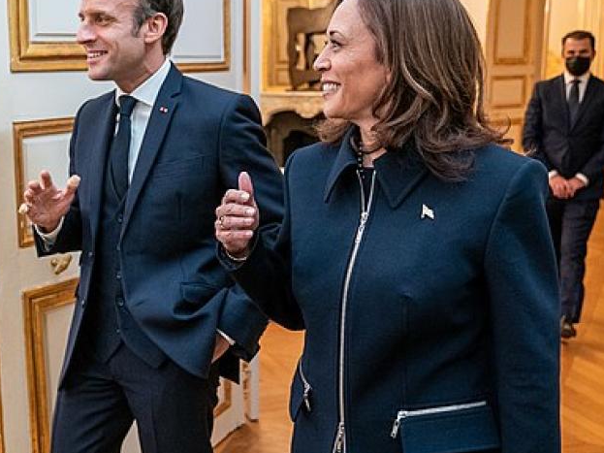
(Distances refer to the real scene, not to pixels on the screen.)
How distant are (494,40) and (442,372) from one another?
648 centimetres

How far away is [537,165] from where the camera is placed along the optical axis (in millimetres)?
1354

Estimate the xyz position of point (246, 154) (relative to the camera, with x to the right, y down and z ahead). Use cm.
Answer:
(-13, -16, 201)

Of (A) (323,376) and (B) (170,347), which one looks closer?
(A) (323,376)

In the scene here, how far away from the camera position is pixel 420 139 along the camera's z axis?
1.35 m

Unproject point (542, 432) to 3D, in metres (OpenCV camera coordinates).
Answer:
(0.34, 0.30, 1.34)

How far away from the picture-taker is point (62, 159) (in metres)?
2.36

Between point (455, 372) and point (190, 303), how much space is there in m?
0.74

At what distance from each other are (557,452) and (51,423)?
4.73 feet

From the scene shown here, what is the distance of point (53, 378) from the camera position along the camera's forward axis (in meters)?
2.45

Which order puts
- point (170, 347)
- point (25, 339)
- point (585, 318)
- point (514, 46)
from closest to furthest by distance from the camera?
point (170, 347) < point (25, 339) < point (585, 318) < point (514, 46)

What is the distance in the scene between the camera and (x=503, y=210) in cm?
131

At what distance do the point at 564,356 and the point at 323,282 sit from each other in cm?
359

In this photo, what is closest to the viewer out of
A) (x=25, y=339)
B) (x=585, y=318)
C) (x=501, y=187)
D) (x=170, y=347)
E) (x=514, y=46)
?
(x=501, y=187)

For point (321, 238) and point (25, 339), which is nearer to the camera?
point (321, 238)

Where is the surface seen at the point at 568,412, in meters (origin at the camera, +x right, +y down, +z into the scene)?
(1.12, 0.79, 3.95)

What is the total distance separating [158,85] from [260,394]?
2.37 metres

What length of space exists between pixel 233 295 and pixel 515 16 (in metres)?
6.21

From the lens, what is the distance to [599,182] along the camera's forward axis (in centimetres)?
484

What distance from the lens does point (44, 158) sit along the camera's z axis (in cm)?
229

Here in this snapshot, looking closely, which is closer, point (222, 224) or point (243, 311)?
point (222, 224)

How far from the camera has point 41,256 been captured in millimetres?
2081

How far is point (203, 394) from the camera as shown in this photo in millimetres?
2044
